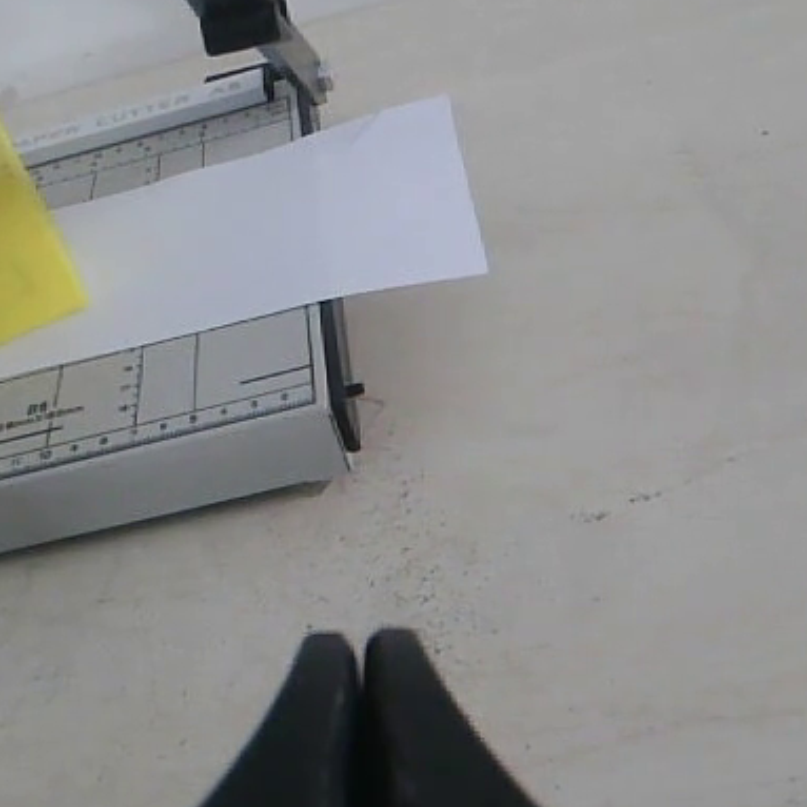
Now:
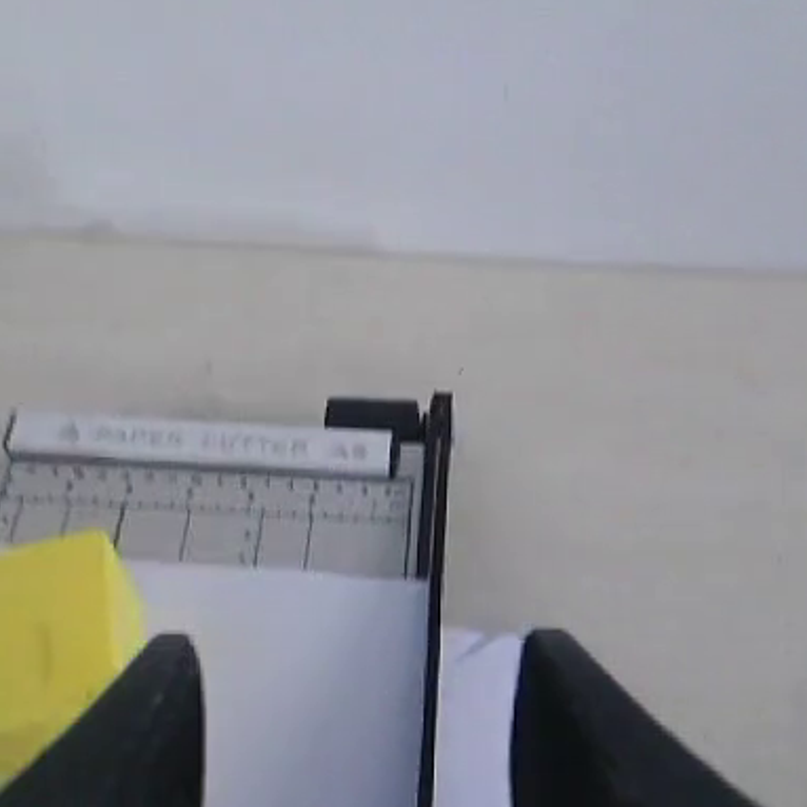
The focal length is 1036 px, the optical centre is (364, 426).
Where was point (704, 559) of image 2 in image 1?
[574, 105]
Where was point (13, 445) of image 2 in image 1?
out of view
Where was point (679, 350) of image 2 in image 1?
[521, 4]
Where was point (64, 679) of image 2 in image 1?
out of view
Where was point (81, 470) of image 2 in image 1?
out of view
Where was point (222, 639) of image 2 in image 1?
[135, 228]
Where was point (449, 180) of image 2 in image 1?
out of view
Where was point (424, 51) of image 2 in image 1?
out of view
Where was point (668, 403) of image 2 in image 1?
[519, 34]
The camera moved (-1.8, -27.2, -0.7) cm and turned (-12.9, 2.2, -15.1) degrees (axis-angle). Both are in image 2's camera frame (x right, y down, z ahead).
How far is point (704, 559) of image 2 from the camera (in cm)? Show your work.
Same point in image 1: (574, 105)
Lens distortion: small
With the camera's turn undone = (574, 105) rotated by (12.9, -2.2, 15.1) degrees = (666, -98)
Parallax in y = -98 - 559 = -657 px
Pixels from centre = -98 - 426 = -524 px
Depth = (focal length · move down - pixels from centre · move ahead) / parallax = (1036 · (-27.2) - (-524) · (-0.7)) / (-657) = (-28179.2 - 366.8) / (-657) = -28546 / (-657) = 43.4 cm
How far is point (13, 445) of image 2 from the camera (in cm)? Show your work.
Same point in image 1: out of view, so can't triangulate
Depth ≈ 43.4 cm
